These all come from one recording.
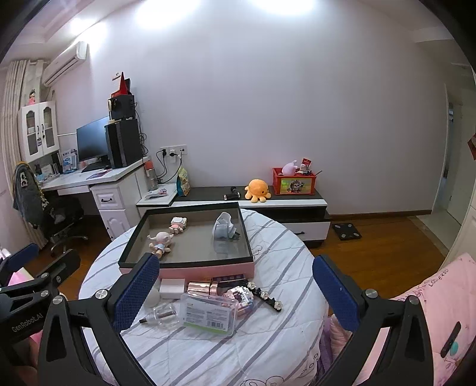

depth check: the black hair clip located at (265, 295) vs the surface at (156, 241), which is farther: The farther one is the surface at (156, 241).
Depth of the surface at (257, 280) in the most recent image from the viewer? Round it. It's roughly 0.3m from the lens.
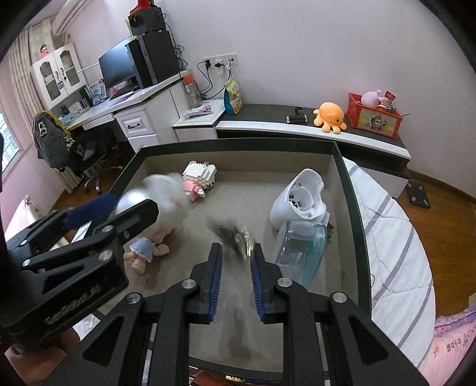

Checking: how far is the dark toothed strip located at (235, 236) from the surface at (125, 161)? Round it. About 2.0m apart.
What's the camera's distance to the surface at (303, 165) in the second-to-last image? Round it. I'd say 1.5m.
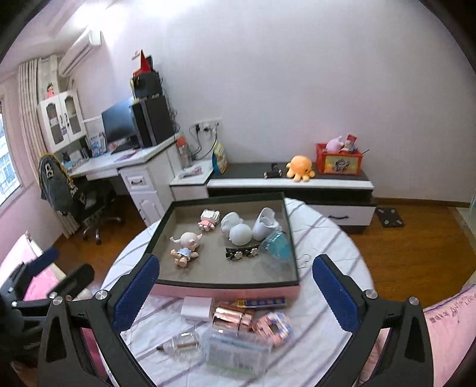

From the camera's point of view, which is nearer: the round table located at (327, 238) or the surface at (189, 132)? The round table located at (327, 238).
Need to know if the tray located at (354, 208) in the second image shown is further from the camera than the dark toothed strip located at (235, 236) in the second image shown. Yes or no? No
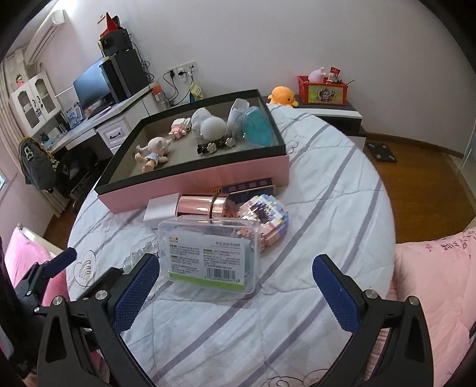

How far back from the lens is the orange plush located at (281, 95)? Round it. Close to 1.0m.
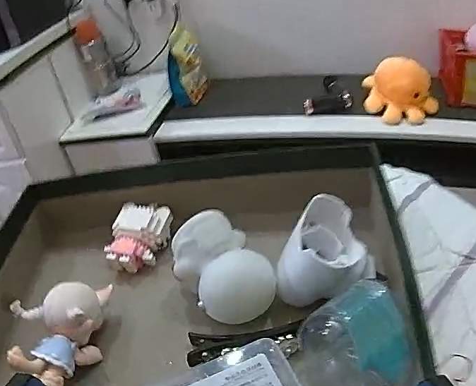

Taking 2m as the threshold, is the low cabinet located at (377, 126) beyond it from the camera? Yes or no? No
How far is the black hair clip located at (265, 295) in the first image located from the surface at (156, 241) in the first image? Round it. Somewhere around 0.3m.
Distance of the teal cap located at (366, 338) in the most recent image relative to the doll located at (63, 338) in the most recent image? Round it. That's roughly 0.2m.
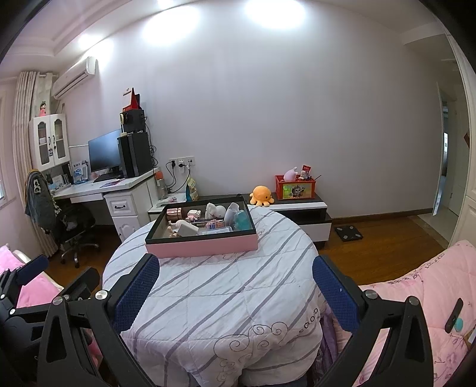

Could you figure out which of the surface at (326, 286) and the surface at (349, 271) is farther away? The surface at (349, 271), by depth.
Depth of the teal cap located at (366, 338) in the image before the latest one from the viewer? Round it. Roughly 0.2m.
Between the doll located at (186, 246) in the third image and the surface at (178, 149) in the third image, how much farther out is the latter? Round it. 1.1m.
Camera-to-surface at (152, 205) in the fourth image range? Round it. About 0.2m.
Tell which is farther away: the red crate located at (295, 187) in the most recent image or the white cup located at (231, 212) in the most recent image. Farther: the red crate
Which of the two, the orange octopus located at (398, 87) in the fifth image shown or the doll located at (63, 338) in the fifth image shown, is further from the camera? That would be the orange octopus.
